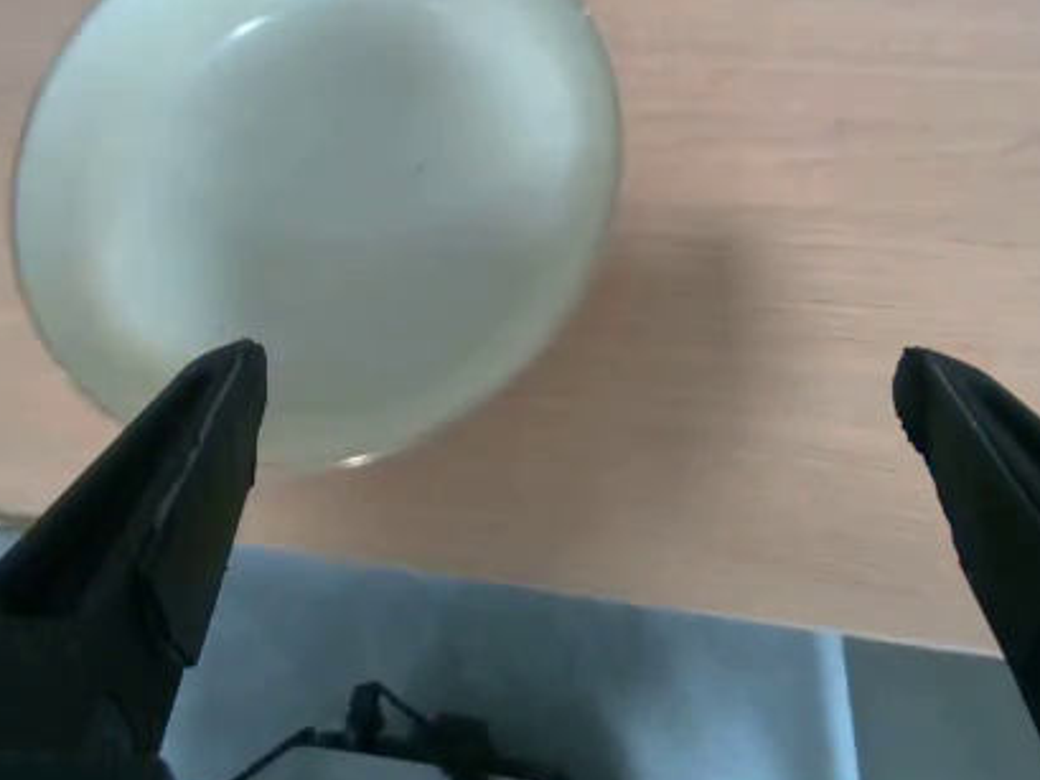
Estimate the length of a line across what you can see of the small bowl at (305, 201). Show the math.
Real span ≈ 14.9 cm
Endpoints: (16, 201), (614, 201)
Span in pixels = 614 - 16 = 598 px
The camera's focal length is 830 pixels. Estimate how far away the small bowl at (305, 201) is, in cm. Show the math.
Distance = focal length * real span / span in pixels = 830 * 14.9 / 598 = 20.7 cm
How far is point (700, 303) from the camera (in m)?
0.21
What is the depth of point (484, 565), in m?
0.19
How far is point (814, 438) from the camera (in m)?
0.19
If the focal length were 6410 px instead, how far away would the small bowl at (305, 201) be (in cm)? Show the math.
Distance = focal length * real span / span in pixels = 6410 * 14.9 / 598 = 159.7 cm
